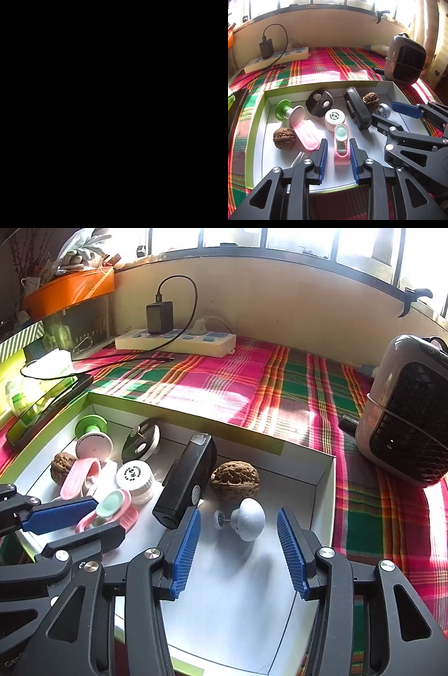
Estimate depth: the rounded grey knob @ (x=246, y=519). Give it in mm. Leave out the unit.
113
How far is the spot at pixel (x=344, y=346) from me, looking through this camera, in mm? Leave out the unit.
345
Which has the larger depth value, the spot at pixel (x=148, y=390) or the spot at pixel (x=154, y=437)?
spot at pixel (x=148, y=390)
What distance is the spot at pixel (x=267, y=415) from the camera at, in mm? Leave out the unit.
217
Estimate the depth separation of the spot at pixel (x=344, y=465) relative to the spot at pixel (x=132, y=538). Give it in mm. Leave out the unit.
50
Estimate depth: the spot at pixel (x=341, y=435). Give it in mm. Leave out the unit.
198
